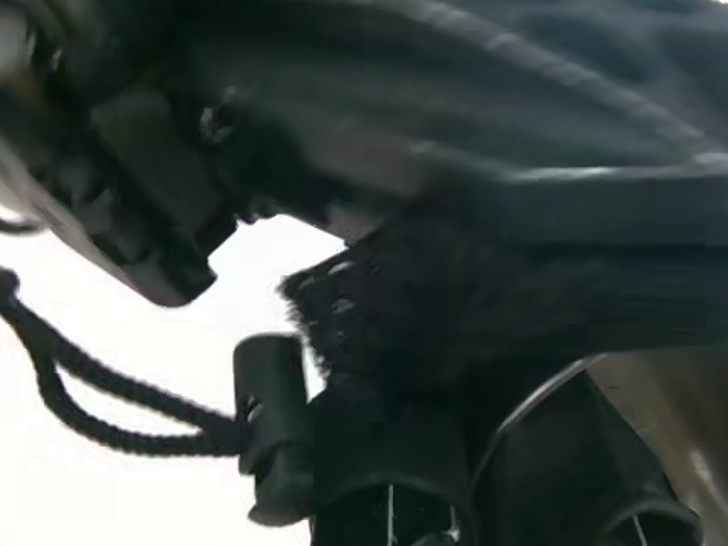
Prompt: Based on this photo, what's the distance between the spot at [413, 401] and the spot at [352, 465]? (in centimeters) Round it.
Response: roughly 1 cm

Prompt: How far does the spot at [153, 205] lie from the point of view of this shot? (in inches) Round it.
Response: Roughly 4 in from the viewpoint.

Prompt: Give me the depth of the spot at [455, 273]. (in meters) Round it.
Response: Roughly 0.06 m from the viewpoint.

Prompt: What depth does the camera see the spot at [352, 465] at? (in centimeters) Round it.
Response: The depth is 6 cm.

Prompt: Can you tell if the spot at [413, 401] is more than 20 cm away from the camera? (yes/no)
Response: no

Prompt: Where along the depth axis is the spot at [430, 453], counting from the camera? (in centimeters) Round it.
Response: 6 cm or so.

